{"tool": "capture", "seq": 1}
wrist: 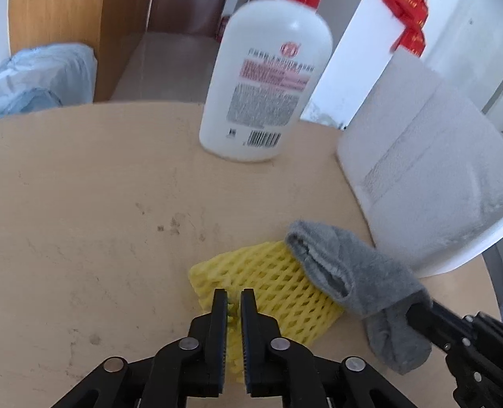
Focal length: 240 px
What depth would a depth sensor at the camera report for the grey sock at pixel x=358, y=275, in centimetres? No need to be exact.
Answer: 13 cm
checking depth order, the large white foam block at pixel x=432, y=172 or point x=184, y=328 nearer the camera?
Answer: point x=184, y=328
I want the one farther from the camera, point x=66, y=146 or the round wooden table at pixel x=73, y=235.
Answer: point x=66, y=146
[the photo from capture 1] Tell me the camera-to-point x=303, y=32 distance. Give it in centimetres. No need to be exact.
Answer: 13 cm
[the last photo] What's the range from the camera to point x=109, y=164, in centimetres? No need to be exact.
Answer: 17 cm
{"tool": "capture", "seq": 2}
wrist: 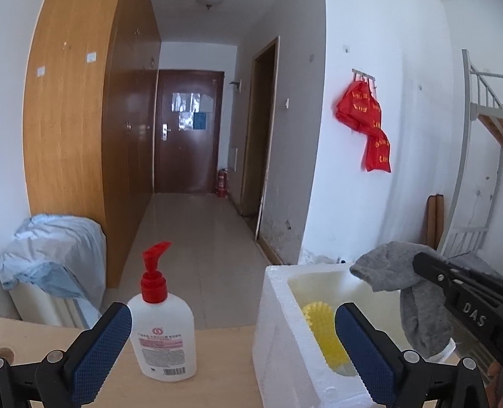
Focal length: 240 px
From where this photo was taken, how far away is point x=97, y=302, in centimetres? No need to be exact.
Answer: 107 cm
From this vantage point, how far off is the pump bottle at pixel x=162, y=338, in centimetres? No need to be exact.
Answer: 21 cm
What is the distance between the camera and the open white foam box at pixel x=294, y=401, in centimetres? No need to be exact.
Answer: 15 cm
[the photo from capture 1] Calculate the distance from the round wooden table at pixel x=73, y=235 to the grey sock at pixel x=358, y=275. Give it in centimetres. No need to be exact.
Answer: 18 cm
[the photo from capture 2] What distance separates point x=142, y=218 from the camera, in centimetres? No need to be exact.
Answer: 264 cm
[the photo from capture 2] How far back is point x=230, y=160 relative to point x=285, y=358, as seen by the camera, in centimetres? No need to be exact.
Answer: 339 cm
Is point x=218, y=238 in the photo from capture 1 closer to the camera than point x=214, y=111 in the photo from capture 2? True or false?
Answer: true
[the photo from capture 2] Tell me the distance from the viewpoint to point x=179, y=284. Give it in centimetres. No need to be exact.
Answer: 159 cm
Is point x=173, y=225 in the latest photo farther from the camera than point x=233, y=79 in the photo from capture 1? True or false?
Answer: true
